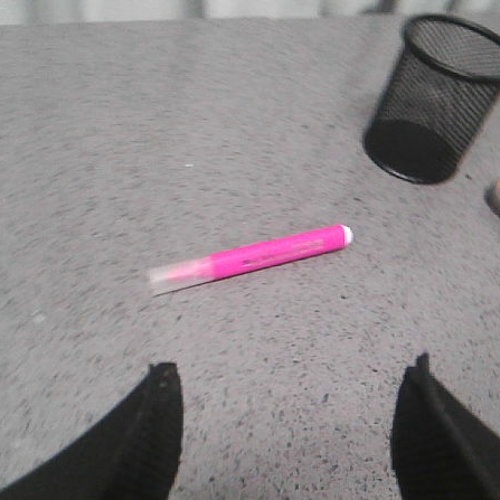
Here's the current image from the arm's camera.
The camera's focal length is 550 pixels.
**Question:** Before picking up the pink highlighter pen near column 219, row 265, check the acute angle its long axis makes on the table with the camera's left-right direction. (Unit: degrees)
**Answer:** 19

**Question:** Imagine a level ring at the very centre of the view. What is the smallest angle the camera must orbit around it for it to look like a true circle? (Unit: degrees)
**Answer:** 41

